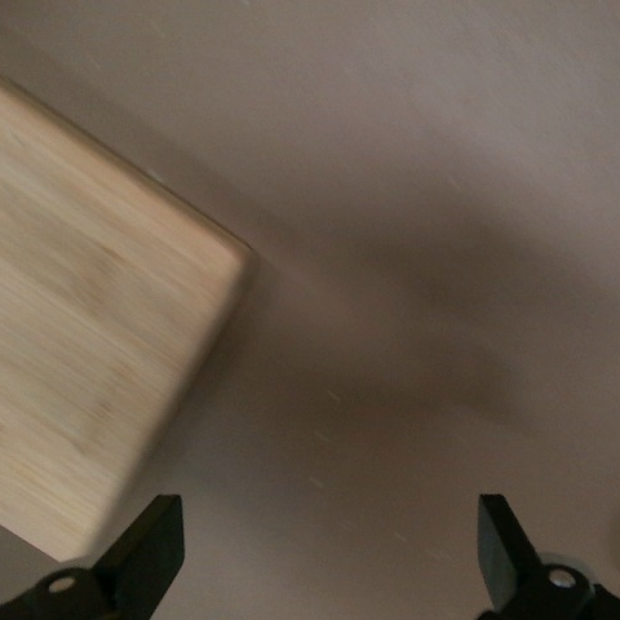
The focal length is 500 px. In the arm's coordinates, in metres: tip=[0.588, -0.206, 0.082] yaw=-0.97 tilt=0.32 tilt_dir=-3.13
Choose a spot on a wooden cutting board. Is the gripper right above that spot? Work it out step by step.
Wooden cutting board: at (62, 375)
Going straight down, the gripper lands at: (374, 378)
Gap right in the picture ≈ -0.164 m
Gap up in the picture ≈ -0.002 m
Picture right, in the arm's axes = (cos(yaw), sin(yaw)) = (cos(-0.97), sin(-0.97)) = (0.565, -0.825)
Picture up, in the arm's axes = (-sin(yaw), cos(yaw)) = (0.825, 0.565)
Move = gap right × picture right + gap up × picture up = -0.164 × (0.565, -0.825) + (-0.002) × (0.825, 0.565) = (-0.094, 0.134) m
Goal = tip + move = (0.588, -0.206) + (-0.094, 0.134) = (0.494, -0.072) m
Distance to move = √((-0.094)² + 0.134²) = 0.164 m
Lined up (within 0.02 m)? 0.164 ≥ 0.02, so no
